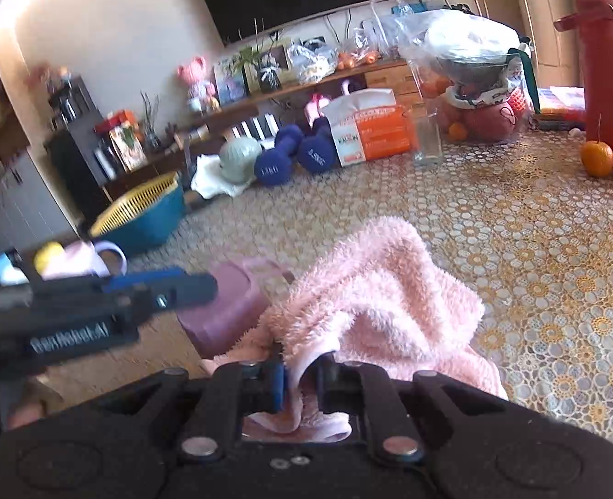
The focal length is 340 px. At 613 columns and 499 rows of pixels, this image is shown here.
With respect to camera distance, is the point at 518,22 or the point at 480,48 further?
the point at 518,22

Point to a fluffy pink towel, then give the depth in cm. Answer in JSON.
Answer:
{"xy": [381, 294], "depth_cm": 12.8}

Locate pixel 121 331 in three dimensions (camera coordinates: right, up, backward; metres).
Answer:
(-0.078, -0.034, -0.126)

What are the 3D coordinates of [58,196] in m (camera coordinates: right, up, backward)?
(-2.290, 0.526, -2.523)

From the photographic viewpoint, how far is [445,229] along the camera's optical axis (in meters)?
0.34

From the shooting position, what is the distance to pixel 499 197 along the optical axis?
0.35 meters

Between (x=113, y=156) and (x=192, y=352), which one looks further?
(x=113, y=156)

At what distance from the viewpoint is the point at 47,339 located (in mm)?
99

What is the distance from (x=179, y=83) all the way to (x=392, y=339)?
2.41 m

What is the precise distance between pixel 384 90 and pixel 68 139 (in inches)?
100.41

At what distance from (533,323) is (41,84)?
3.38 metres

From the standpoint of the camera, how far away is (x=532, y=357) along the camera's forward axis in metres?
0.20

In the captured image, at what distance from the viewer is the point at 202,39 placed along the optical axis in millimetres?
1812

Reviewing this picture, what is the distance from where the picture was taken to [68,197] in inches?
100.79

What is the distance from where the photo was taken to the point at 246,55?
1.78m

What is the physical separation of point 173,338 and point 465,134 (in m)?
0.52

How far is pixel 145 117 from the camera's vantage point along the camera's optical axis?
2.21m
